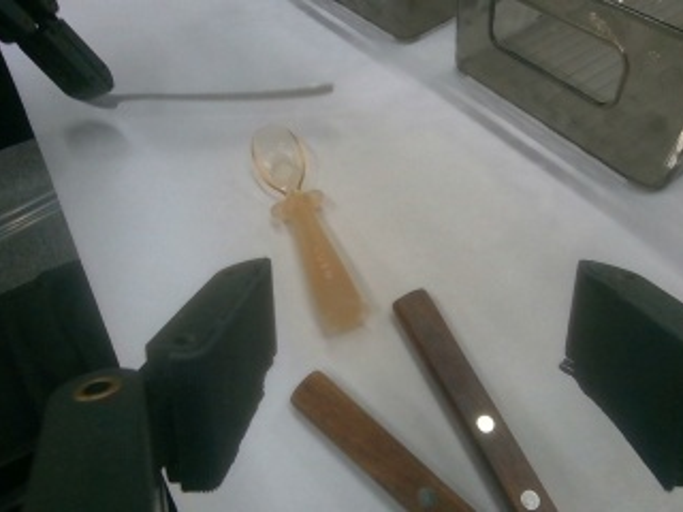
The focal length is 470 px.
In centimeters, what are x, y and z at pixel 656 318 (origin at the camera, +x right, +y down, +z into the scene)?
(5.1, 1.0, 7.1)

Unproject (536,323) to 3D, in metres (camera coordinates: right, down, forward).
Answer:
(0.081, 0.028, 0.186)

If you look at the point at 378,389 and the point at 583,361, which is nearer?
the point at 583,361

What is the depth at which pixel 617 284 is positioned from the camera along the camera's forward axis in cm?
8.3

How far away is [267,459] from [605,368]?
0.426 feet

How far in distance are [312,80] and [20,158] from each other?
134.5cm

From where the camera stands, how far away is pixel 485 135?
0.256 m

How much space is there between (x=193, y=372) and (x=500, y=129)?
0.781ft

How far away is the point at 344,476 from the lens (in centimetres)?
16.6

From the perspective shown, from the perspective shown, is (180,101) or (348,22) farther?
(348,22)

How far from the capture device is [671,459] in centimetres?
6.8

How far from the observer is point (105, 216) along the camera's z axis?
0.872ft

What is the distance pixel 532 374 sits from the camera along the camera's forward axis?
17.5 centimetres

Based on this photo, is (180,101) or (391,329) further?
(180,101)

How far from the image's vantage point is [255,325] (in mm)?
87

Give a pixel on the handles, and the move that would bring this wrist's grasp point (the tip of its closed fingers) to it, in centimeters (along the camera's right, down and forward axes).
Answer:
(462, 393), offset (2.6, 4.4, 5.5)

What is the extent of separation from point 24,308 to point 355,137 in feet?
0.759

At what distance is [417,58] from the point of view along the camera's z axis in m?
0.310
